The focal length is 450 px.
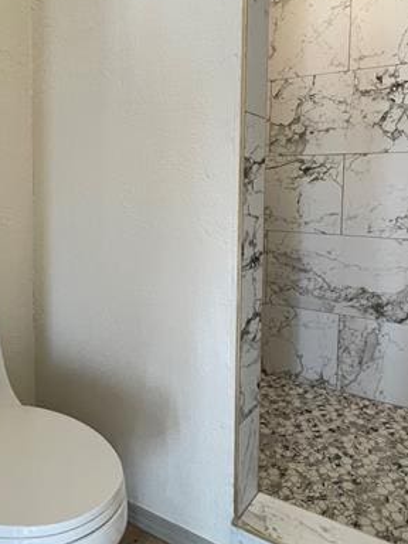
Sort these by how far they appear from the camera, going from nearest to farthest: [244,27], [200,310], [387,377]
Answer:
[244,27] < [200,310] < [387,377]

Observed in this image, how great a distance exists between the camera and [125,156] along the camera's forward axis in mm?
1243

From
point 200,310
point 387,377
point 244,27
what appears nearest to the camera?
point 244,27

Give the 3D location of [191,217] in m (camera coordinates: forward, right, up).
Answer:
(1.15, -0.03, 0.15)

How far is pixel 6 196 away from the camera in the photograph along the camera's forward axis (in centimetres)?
139

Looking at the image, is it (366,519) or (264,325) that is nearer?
(366,519)

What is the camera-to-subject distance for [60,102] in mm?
1348

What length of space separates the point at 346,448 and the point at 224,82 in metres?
1.37

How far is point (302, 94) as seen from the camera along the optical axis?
2.04 metres

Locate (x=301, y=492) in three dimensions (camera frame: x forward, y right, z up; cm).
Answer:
(146, 30, -67)

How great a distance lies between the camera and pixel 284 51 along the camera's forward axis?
2.06 meters

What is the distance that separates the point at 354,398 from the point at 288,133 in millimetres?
1278

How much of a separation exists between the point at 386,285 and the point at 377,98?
82cm

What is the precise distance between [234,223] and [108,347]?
58 centimetres

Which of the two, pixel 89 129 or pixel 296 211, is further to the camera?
pixel 296 211

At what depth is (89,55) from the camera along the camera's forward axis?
1266 mm

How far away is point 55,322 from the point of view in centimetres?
149

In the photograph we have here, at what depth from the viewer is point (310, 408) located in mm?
2018

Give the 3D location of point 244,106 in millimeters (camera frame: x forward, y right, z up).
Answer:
(1027, 97, 396)

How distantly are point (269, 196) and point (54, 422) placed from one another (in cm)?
152

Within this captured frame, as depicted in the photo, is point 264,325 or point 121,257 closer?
point 121,257

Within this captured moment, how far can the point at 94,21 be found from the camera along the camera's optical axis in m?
1.24

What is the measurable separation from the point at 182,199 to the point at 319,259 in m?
1.14
